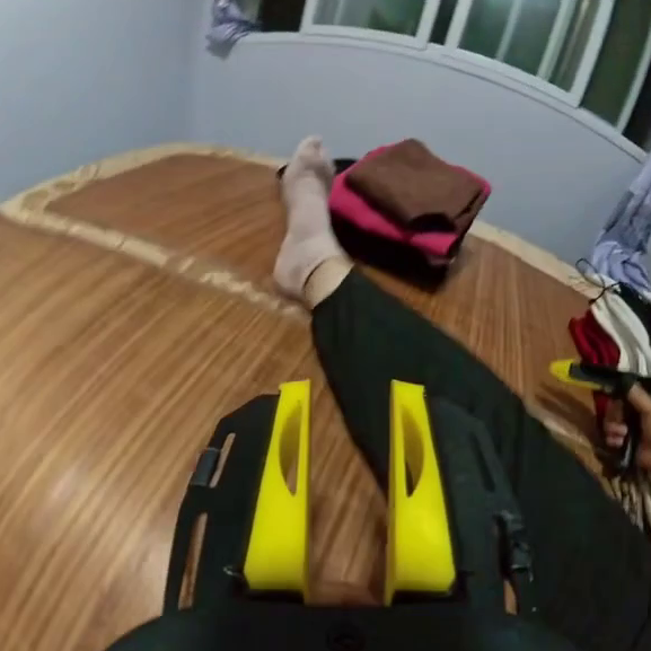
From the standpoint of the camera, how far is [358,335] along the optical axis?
37.0cm

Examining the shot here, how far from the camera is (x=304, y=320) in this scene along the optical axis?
0.474 meters

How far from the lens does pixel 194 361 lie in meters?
0.384

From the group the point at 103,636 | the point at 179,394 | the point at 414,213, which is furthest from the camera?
the point at 414,213

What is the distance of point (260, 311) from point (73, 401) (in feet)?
0.923

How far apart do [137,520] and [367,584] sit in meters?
0.218

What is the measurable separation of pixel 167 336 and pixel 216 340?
69 mm

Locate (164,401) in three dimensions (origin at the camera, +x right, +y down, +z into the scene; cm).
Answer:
(-18.5, 7.9, 33.3)

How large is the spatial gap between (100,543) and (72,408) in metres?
0.168

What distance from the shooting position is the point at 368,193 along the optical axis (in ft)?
1.850

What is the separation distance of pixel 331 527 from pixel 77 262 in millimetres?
652

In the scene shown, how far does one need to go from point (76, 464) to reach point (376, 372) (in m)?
0.338

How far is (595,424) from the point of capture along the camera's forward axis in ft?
1.405

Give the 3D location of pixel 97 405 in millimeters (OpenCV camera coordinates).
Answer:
(-267, 79, 312)

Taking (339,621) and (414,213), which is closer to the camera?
(339,621)

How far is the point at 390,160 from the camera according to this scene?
1.944 feet

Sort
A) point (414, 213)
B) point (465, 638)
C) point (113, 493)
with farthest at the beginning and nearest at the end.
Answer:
point (414, 213) > point (113, 493) > point (465, 638)

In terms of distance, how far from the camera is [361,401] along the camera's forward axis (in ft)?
1.093

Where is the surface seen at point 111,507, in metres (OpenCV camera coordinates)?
(-0.207, 0.157, 0.228)

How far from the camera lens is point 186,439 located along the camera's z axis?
302 millimetres

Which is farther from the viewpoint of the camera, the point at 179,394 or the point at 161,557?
the point at 179,394

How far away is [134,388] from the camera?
338 mm

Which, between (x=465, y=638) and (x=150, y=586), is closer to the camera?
(x=465, y=638)
